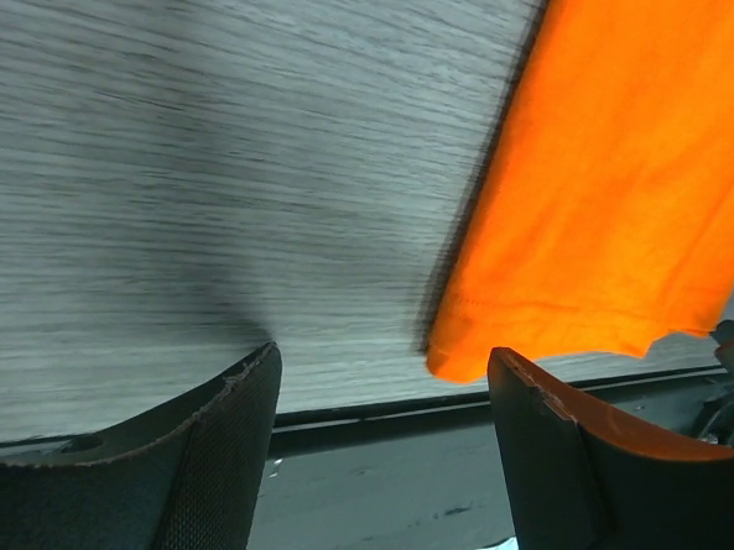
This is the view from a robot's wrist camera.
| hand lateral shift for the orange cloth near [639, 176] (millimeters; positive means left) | -93 |
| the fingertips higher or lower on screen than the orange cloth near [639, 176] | lower |
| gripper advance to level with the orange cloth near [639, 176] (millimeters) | 66 |
